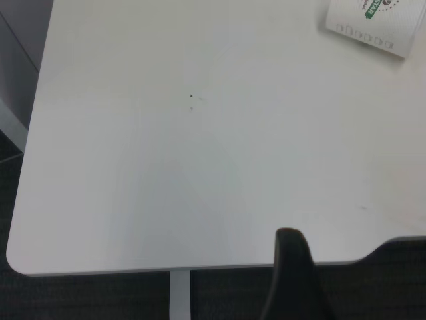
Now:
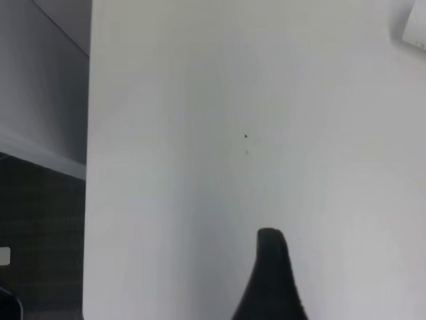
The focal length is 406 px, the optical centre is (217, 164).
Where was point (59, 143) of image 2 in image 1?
[6, 97]
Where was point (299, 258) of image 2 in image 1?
[237, 204]
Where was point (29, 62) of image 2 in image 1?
out of view
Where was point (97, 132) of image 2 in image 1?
[47, 88]
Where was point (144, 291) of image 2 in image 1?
[76, 234]
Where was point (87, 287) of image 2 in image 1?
[13, 230]
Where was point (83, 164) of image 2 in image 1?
[26, 128]
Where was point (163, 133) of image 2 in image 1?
[114, 92]
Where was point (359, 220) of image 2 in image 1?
[293, 171]
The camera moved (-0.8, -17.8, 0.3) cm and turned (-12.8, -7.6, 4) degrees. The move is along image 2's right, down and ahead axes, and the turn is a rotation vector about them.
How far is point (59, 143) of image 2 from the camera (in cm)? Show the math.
In image 1: (6, 97)
Lens distortion: small
Corrected for the turn = (6, 97) rotated by (12.8, 7.6, -4) degrees = (53, 19)
Disparity in y = 19 − 143 = -124 px
Pixels from centre = 19 − 164 = -145 px
Depth = (focal length × move down − pixels from centre × move ahead) ÷ disparity = (406 × (-17.8) − (-145) × 0.3) ÷ (-124) = (-7226.8 − (-43.5)) ÷ (-124) = -7183.3 ÷ (-124) = 57.9 cm
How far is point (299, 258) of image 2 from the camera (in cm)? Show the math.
In image 1: (237, 204)
Lens distortion: small
Corrected for the turn = (237, 204) rotated by (12.8, 7.6, -4) degrees = (292, 109)
Disparity in y = 109 − 258 = -149 px
Pixels from centre = 109 − 164 = -55 px
Depth = (focal length × move down − pixels from centre × move ahead) ÷ disparity = (406 × (-17.8) − (-55) × 0.3) ÷ (-149) = (-7226.8 − (-16.5)) ÷ (-149) = -7210.3 ÷ (-149) = 48.4 cm
